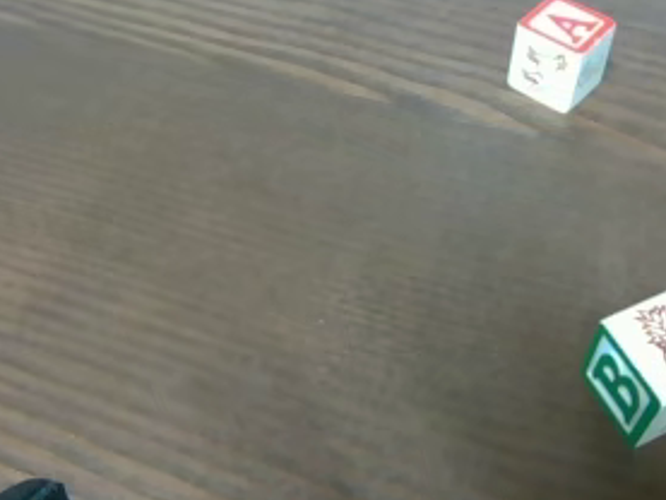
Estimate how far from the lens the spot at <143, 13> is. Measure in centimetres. 35.4 cm.
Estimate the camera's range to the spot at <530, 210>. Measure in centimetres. 27.7 cm.
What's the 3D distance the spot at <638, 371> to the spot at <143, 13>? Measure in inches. 10.3 in.
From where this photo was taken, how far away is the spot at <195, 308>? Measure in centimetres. 25.5 cm.
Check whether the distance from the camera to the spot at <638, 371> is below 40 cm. Yep.
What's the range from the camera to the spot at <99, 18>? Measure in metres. 0.352 m.
